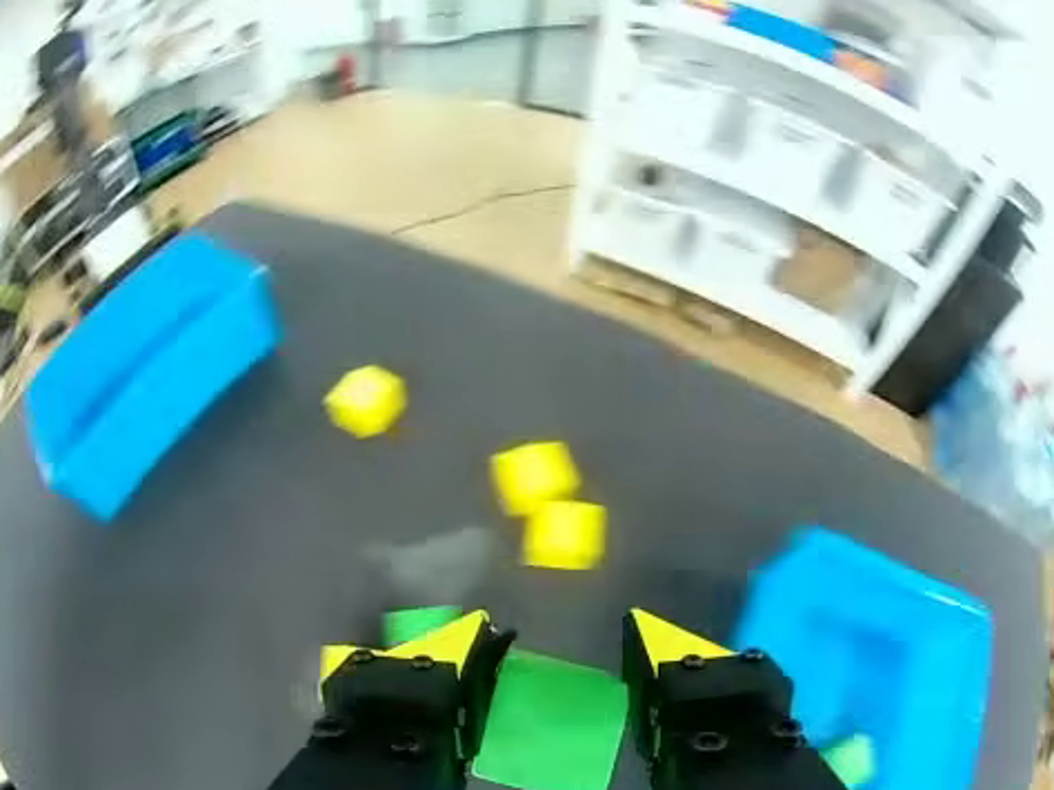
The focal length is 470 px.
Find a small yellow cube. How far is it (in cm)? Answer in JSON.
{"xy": [539, 472], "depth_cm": 27.2}
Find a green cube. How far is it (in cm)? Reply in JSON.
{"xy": [557, 717], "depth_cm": 9.8}
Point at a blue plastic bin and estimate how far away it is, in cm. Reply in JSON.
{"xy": [879, 642], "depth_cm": 25.8}
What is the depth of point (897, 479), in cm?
34.6
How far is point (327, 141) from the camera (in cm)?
208.0
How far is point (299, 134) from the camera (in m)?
2.150
